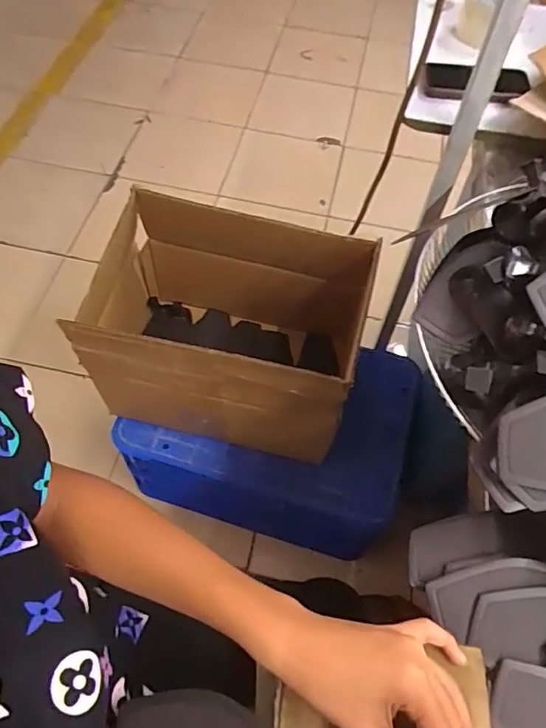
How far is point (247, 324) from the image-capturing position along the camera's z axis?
1182 millimetres

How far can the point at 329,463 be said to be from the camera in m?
1.024

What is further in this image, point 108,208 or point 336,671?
point 108,208

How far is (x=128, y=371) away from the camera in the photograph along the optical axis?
0.853 meters

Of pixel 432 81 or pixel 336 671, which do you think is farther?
pixel 432 81

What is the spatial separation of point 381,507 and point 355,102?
1715 mm

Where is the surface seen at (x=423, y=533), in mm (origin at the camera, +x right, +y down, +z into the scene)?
(140, 157, 480)

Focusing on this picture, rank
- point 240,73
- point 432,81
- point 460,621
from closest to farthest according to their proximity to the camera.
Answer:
1. point 460,621
2. point 432,81
3. point 240,73

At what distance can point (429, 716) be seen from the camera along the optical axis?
0.322 m

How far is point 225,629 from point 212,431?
64.4cm

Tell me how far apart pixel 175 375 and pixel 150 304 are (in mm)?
392

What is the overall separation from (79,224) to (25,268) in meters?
0.235

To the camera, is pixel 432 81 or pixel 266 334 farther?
pixel 266 334

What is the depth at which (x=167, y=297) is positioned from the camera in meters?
1.171

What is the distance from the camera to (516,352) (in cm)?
45.9

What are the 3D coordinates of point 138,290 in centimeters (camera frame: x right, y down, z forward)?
(-29.0, -15.8, 111.3)

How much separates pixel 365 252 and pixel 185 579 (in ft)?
2.179

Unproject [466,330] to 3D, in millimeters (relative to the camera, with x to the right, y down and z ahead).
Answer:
(187, -32, 498)

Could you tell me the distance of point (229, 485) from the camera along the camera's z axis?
105.4 centimetres

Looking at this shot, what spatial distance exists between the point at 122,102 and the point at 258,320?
153.0 cm

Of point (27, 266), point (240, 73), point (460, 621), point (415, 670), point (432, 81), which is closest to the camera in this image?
point (415, 670)

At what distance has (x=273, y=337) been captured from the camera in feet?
3.856

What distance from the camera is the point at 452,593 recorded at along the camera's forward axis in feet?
1.418
